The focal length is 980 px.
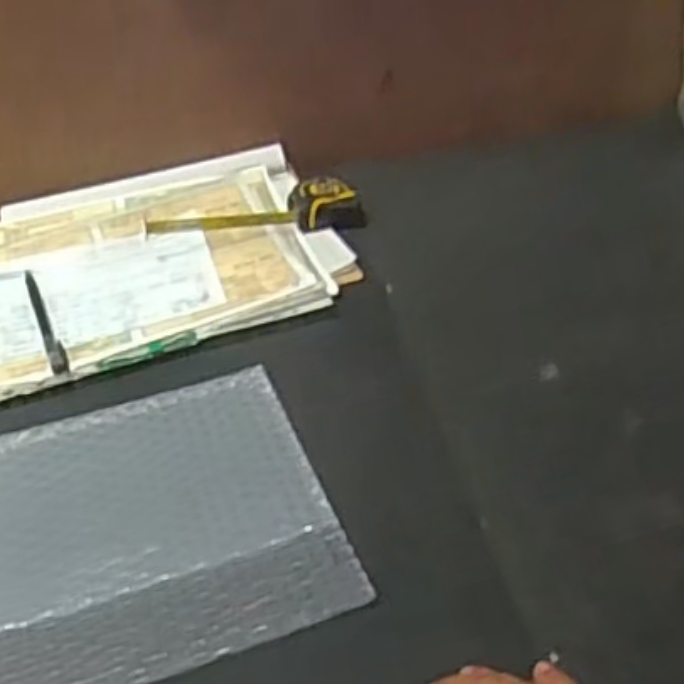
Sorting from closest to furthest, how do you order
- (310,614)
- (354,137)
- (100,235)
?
(310,614), (100,235), (354,137)

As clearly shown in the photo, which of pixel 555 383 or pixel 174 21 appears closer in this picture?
pixel 555 383

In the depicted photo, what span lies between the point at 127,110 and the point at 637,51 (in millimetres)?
524

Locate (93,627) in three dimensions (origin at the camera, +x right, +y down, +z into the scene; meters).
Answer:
(-0.138, 0.159, 0.549)

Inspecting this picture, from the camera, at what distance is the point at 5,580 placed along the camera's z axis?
0.58 metres

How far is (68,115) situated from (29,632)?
0.56m

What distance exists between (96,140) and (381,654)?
63.0 cm

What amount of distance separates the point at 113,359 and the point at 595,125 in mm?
608

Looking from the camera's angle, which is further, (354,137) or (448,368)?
(354,137)

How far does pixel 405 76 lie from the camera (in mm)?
1005

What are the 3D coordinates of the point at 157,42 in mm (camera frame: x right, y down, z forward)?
(-175, -283, 932)

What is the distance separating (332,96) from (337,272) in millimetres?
260

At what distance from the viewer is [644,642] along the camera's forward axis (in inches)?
20.63

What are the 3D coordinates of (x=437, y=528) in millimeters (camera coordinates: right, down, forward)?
(56, 110, 584)

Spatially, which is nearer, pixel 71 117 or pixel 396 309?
pixel 396 309

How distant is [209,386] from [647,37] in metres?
0.61

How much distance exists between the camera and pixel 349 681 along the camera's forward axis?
20.06 inches

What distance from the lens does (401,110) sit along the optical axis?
1.03 m

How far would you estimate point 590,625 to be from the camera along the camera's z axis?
1.757 feet

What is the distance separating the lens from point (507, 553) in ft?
1.88

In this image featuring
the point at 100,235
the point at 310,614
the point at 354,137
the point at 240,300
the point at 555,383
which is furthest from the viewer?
the point at 354,137

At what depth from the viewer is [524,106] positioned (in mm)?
1047

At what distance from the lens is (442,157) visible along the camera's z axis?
1.06 meters
